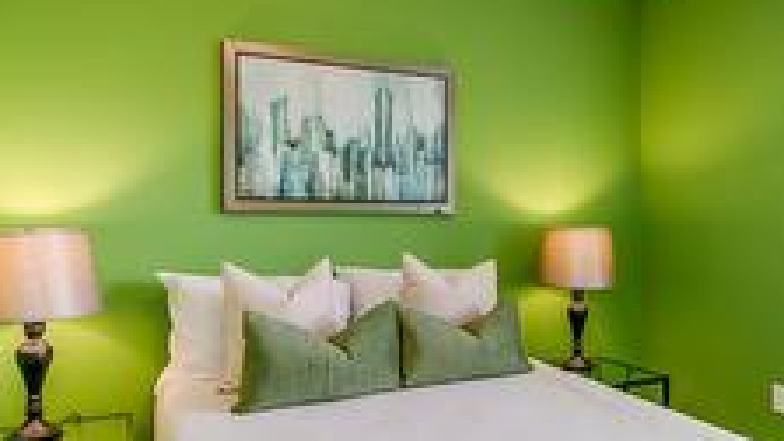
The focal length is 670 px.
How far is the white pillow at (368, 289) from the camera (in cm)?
267.6
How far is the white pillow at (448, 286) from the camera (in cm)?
268.8
